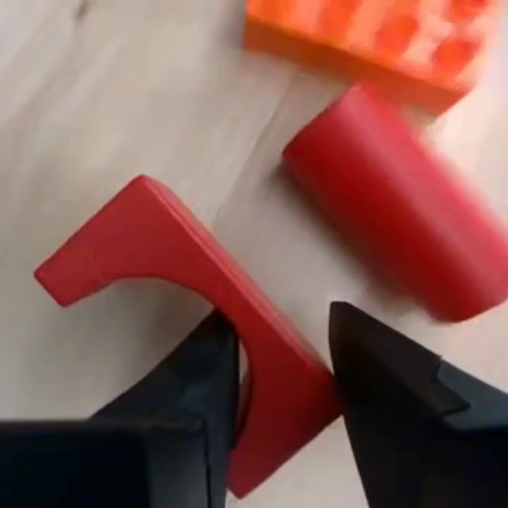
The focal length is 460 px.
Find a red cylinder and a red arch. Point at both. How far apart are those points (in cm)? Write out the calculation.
Red cylinder: at (405, 205), depth ≈ 10.7 cm
Red arch: at (278, 409), depth ≈ 8.9 cm
Difference in the image plane ≈ 5.2 cm
Depth difference = 10.7 - 8.9 = 1.8 cm
Total distance = √(difference in the image plane² + depth difference²) = √(5.2² + 1.8²) = 5.5 cm
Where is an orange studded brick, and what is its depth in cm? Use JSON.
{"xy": [378, 34], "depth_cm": 11.8}
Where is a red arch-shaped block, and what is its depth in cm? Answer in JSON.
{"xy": [167, 254], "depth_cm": 8.5}
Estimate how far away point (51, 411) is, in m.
0.122
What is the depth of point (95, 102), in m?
0.129
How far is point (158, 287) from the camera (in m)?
0.127
